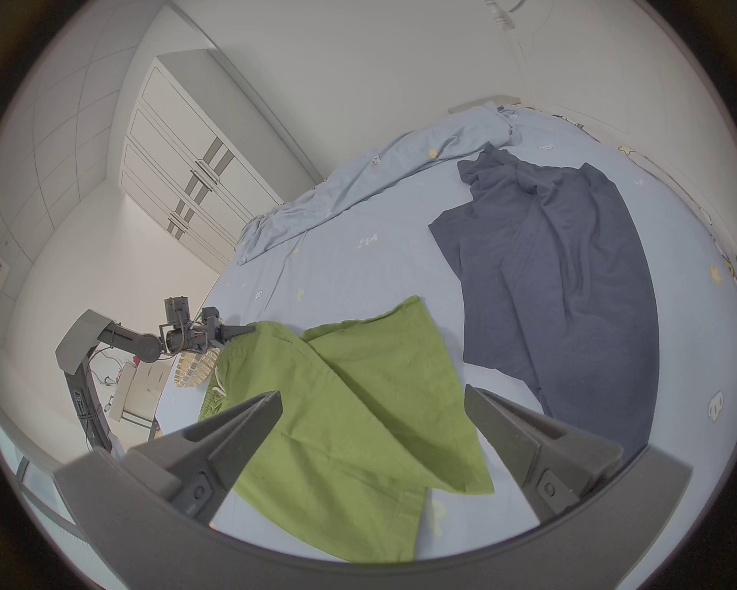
From where the picture was taken, point 504,315 is about 0.196 m away.
Comparing point 476,375 with point 282,309, the nearer to the camera is point 476,375.
The z-distance from the camera to point 336,212 is 0.627 m.
